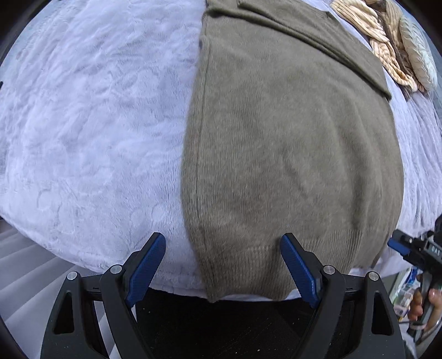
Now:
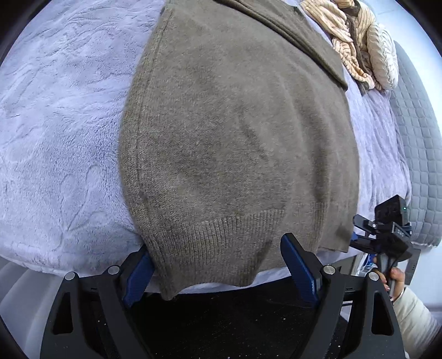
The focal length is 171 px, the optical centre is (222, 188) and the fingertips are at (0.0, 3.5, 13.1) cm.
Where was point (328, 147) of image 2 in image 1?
[368, 176]
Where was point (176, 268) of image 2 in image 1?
[222, 282]
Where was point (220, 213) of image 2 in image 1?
[264, 242]
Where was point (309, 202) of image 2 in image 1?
[346, 229]
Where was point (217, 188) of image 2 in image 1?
[263, 221]
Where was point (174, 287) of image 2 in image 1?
[218, 295]
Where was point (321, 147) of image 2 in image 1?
[361, 176]
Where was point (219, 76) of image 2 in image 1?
[263, 118]
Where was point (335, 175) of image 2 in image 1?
[374, 201]
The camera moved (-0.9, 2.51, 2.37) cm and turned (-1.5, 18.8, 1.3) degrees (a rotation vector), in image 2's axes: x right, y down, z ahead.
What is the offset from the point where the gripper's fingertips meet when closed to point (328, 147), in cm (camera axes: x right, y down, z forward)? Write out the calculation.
In image 1: (368, 176)
Lens distortion: too large to triangulate
Depth ≈ 17.5 cm
Right of the camera ≈ 12.9 cm
Down from the camera ≈ -5.0 cm
From the fingertips = (right, down, depth) - fingertips = (12.9, -5.0, 17.5) - (0.0, 3.5, 13.1) = (12.9, -8.5, 4.4) cm
Between the fingers? no
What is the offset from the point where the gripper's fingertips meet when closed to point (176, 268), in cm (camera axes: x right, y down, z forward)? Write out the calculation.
In image 1: (222, 282)
Lens distortion: too large to triangulate
Depth ≈ 11.1 cm
Right of the camera ≈ -3.3 cm
Down from the camera ≈ 5.8 cm
From the fingertips = (right, down, depth) - fingertips = (-3.3, 5.8, 11.1) - (0.0, 3.5, 13.1) = (-3.3, 2.3, -2.0) cm
Between the fingers? maybe
